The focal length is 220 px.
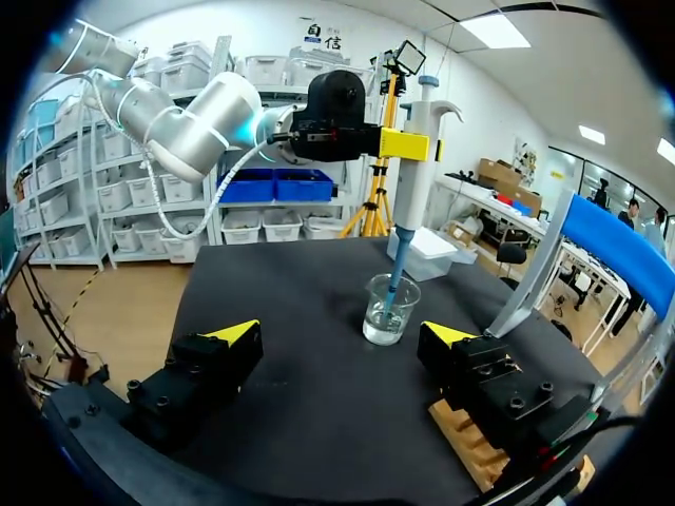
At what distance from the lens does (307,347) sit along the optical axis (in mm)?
268

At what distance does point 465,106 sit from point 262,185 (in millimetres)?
2785

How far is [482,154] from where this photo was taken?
2682mm

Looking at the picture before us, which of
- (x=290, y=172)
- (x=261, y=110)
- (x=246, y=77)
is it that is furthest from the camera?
(x=290, y=172)

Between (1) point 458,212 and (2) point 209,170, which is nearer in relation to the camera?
(2) point 209,170

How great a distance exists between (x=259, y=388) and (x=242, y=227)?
5.378 feet

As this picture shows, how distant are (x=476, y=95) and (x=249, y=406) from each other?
3668 millimetres

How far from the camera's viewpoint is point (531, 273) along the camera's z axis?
246mm

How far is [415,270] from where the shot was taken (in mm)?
433

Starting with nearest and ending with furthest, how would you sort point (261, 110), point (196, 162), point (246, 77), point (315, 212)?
point (196, 162)
point (261, 110)
point (246, 77)
point (315, 212)

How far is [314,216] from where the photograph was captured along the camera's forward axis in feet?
7.05

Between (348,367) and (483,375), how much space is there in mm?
224

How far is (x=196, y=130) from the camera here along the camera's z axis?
224mm

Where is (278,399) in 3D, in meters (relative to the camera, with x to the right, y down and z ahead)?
(-0.069, 0.167, 0.194)

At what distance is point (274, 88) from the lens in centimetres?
116.2

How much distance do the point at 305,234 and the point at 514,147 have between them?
3.96 metres

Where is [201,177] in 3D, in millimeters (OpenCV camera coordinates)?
(-210, -103, 275)

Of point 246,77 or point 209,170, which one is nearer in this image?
point 209,170

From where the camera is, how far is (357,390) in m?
0.22

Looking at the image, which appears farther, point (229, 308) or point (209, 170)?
point (229, 308)

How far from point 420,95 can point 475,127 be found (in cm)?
111.0

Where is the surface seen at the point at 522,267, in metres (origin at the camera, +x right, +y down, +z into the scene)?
(2.400, 0.282, 2.232)

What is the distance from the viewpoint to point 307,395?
0.669 feet
